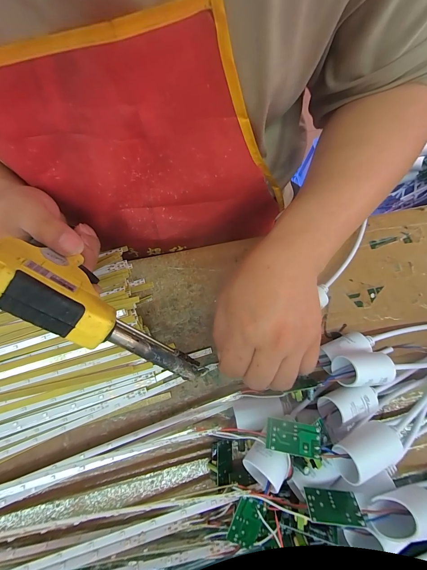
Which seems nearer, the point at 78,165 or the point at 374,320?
the point at 78,165

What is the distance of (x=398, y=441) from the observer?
0.607 feet

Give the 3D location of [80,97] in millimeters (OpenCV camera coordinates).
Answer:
(-96, -135, 183)

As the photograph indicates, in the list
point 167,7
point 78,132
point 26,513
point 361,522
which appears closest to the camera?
point 167,7

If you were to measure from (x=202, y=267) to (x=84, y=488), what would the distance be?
0.774 ft

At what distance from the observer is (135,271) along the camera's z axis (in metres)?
0.29

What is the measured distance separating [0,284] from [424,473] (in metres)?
0.38

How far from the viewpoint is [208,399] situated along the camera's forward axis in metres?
0.25

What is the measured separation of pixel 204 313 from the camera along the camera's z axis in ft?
0.90

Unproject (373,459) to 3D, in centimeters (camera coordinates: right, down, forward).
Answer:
(11.0, 11.9, 17.5)

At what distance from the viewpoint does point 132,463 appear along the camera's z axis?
0.24 metres

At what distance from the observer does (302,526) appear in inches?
7.15

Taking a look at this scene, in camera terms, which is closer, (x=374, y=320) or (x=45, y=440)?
(x=45, y=440)

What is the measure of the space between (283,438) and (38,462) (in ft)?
0.74

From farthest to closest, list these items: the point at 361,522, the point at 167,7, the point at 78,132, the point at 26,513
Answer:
the point at 26,513 → the point at 78,132 → the point at 361,522 → the point at 167,7

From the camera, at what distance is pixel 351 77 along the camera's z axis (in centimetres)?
22.7

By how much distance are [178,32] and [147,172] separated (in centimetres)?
10.1

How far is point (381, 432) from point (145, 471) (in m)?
0.20

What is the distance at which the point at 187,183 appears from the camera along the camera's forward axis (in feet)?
0.81

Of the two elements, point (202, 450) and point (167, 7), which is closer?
point (167, 7)

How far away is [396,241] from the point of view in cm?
29.7

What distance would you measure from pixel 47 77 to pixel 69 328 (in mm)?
172

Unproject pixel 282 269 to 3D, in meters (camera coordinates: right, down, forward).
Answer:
(0.055, -0.012, 0.202)
